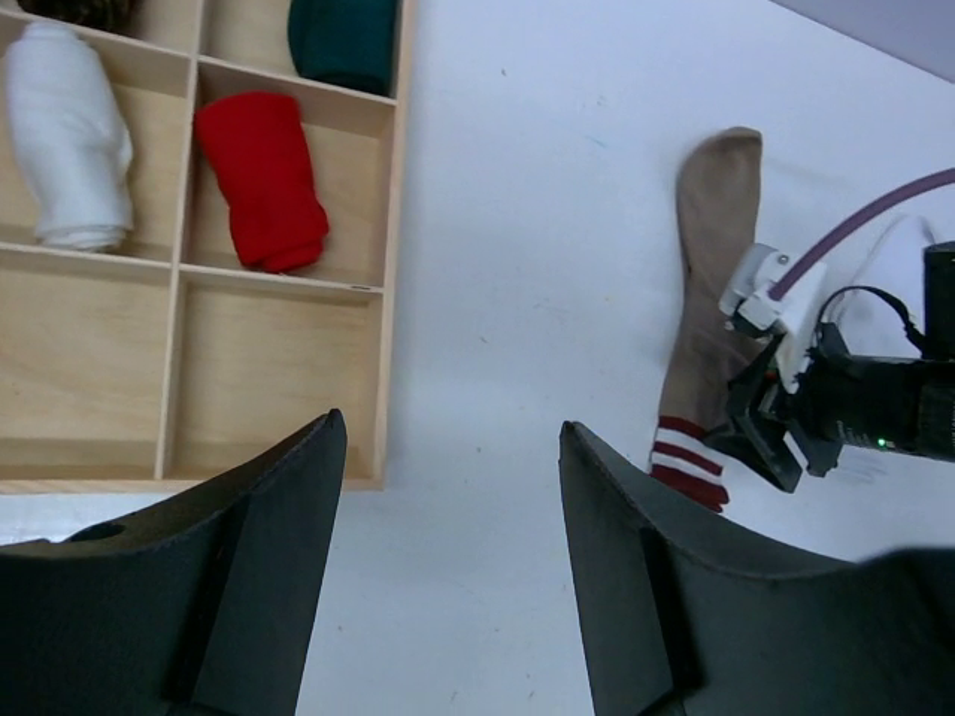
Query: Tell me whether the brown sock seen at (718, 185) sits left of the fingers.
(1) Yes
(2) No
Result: (2)
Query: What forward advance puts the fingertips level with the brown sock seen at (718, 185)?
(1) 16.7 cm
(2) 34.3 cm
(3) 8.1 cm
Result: (2)
